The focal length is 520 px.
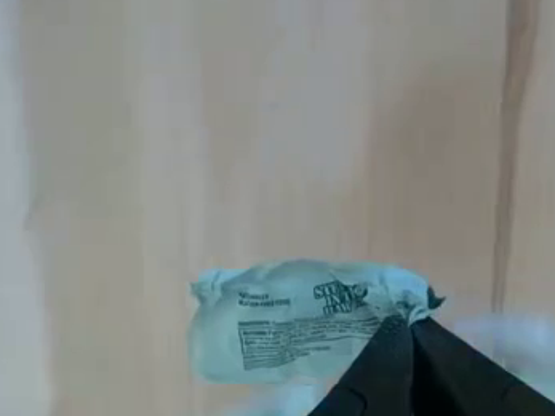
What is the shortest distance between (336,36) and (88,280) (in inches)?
5.27

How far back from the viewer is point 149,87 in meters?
0.197

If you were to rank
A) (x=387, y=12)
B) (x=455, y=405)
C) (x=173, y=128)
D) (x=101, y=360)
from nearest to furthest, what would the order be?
(x=455, y=405), (x=387, y=12), (x=173, y=128), (x=101, y=360)

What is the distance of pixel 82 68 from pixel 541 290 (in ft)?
0.602

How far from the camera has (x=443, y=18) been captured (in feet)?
0.546

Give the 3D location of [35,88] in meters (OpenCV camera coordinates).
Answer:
(-0.088, -0.044, 0.209)

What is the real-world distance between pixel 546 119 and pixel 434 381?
12.1cm

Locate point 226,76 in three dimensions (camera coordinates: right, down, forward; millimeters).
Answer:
(-17, -46, 189)

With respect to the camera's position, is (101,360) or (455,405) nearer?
(455,405)

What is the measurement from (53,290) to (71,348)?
2.5 centimetres

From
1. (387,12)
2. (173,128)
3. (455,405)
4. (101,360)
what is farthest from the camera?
(101,360)

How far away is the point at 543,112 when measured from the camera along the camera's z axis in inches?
6.37

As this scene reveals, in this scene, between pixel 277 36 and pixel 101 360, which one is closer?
pixel 277 36

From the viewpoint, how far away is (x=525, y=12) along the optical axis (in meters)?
0.159

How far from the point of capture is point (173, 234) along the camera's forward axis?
20.4 centimetres

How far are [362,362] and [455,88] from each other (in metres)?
0.119

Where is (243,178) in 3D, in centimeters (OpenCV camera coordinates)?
(-1.1, -1.0, 19.3)

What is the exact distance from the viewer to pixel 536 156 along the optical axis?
164 millimetres

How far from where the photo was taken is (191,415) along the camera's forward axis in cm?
21.4

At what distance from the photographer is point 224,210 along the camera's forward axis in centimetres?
19.7

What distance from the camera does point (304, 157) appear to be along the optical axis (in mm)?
186

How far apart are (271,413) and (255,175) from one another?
0.092 metres
